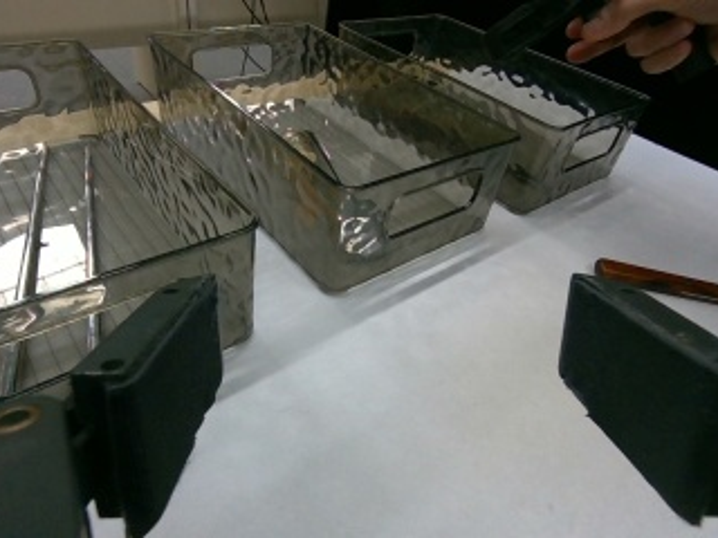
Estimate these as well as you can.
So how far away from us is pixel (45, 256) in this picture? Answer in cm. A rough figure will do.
Approximately 28cm
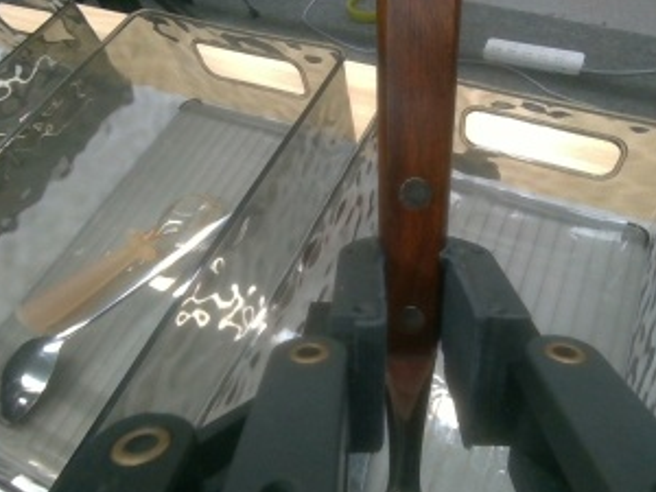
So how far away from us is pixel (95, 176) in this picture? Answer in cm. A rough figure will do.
Approximately 33cm
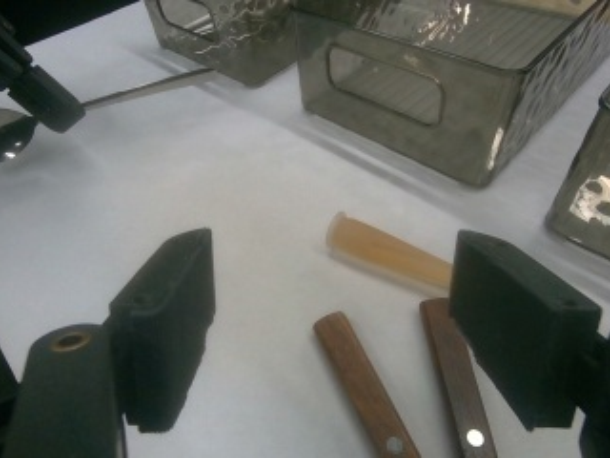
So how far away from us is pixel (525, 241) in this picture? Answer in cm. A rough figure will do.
Approximately 22cm
